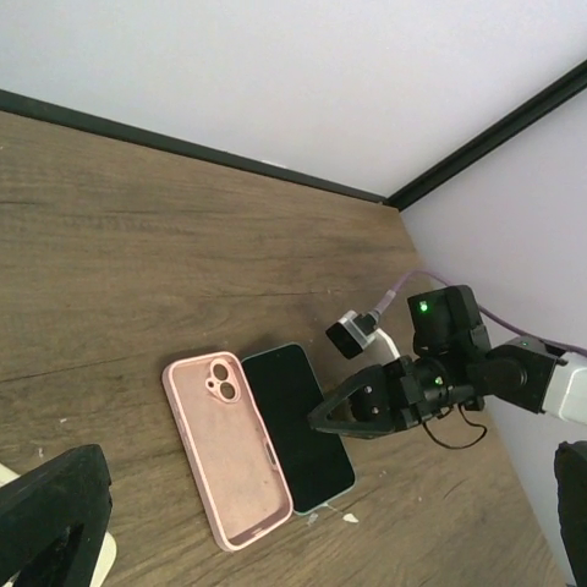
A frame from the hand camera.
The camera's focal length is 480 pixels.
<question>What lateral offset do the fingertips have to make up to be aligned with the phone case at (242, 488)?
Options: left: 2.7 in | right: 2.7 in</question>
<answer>left: 2.7 in</answer>
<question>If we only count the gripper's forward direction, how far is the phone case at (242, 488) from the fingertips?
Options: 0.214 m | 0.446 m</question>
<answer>0.214 m</answer>
